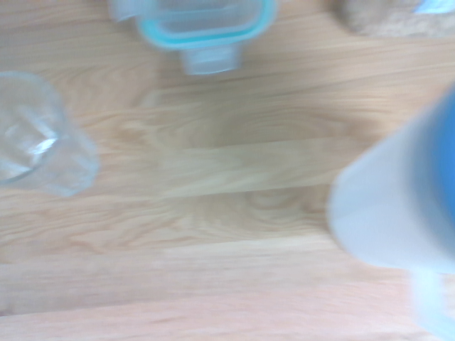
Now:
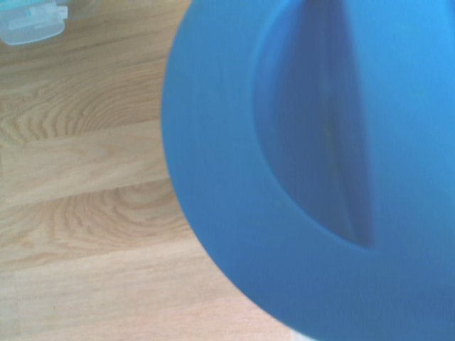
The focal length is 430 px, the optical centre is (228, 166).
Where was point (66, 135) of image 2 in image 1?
[211, 147]
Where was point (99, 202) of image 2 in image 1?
[233, 201]
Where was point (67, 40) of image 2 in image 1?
[217, 74]
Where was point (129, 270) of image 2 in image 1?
[253, 256]
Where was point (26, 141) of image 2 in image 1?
[180, 148]
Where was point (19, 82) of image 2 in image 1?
[178, 101]
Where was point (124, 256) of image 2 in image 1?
[250, 245]
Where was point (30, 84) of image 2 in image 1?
[187, 105]
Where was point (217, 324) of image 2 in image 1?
[319, 307]
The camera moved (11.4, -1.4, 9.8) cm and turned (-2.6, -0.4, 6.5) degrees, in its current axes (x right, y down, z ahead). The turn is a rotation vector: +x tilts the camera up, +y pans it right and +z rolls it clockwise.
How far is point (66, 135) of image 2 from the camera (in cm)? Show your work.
Match in image 1: (211, 147)
Lens distortion: small
Without the rotation = (211, 147) rotated by (2.6, 0.4, -6.5) degrees = (211, 129)
Shift in x = 211 - 66 = 145 px
Pixels from centre = 211 - 228 = -17 px
Depth = (focal length * move right - pixels from centre * move ahead) / shift = (430 * 11.4 - (-17) * 9.8) / 145 = (4902 - (-166.6)) / 145 = 5068.6 / 145 = 35.0 cm
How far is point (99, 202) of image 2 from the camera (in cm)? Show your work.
Match in image 1: (233, 201)
Lens distortion: small
Without the rotation = (233, 201) rotated by (2.6, 0.4, -6.5) degrees = (239, 181)
Shift in x = 239 - 99 = 140 px
Pixels from centre = 239 - 228 = 11 px
Depth = (focal length * move right - pixels from centre * move ahead) / shift = (430 * 11.4 - 11 * 9.8) / 140 = (4902 - 107.8) / 140 = 4794.2 / 140 = 34.2 cm
